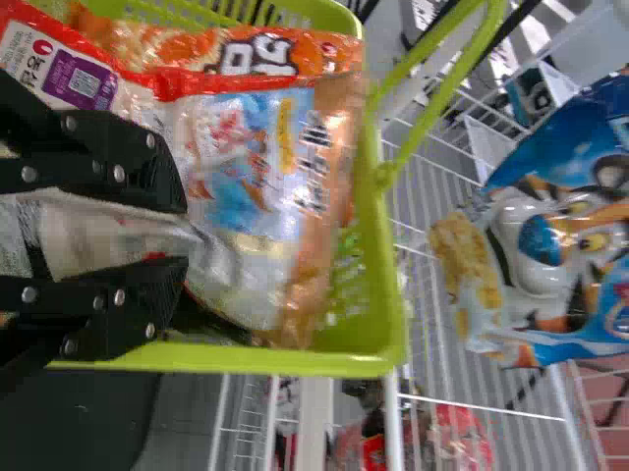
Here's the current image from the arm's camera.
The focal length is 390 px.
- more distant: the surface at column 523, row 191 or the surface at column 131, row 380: The surface at column 131, row 380.
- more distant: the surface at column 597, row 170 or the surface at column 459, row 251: The surface at column 459, row 251.
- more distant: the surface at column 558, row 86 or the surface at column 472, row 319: The surface at column 558, row 86.
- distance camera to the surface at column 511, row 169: 433 millimeters.
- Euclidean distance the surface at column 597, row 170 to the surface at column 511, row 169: 85 millimeters.
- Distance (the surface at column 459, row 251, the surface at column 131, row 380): 496 millimeters.
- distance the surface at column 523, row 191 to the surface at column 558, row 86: 1691 millimeters.
